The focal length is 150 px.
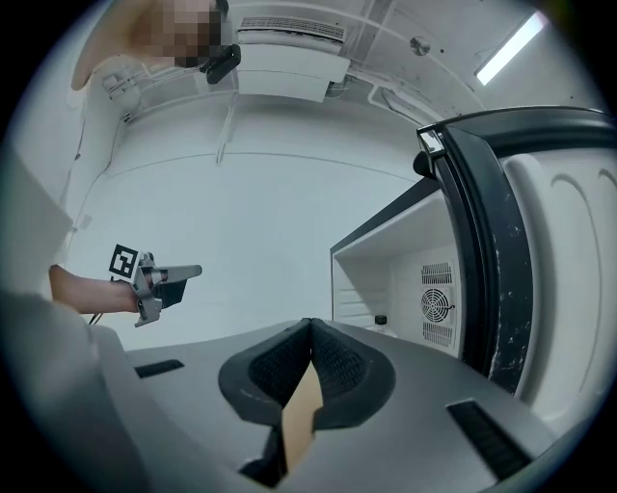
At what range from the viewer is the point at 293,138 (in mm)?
1164

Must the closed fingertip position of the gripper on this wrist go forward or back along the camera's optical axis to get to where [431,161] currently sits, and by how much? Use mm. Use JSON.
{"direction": "back", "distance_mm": 36}

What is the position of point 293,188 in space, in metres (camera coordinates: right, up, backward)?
(-0.130, 0.438, -1.049)

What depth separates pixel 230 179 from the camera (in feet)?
3.171

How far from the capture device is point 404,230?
7.72 inches

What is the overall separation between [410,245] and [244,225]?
3.049 ft

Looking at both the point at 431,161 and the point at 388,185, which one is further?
the point at 388,185

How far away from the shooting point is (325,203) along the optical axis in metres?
1.074

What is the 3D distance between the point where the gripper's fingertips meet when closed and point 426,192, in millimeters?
166

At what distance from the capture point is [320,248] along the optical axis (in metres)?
0.990

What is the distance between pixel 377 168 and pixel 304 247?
1.105m

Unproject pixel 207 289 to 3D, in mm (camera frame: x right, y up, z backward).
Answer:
(-651, -273, -788)

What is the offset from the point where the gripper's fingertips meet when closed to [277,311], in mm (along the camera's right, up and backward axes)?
(-203, -354, -743)

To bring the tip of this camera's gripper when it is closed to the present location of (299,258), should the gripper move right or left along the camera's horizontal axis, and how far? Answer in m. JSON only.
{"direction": "left", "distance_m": 0.068}

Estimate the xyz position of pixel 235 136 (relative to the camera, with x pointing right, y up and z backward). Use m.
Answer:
(-0.689, 1.011, -1.059)

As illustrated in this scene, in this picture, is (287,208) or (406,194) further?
(287,208)

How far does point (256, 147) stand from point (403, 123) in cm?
240.0

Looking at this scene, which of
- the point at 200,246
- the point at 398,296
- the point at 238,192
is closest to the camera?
the point at 398,296

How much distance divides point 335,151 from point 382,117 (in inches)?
54.25

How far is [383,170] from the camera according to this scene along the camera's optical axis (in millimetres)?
1297

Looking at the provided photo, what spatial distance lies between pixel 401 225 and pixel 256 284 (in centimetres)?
86.3

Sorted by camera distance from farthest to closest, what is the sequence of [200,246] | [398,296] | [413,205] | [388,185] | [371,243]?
[388,185] > [200,246] > [398,296] > [371,243] > [413,205]

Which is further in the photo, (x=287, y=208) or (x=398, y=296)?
(x=287, y=208)

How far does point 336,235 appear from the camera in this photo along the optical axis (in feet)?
3.400

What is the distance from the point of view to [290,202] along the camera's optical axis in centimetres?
101.9

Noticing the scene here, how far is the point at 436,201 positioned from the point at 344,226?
965mm

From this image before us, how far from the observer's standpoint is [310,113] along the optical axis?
4.307 feet
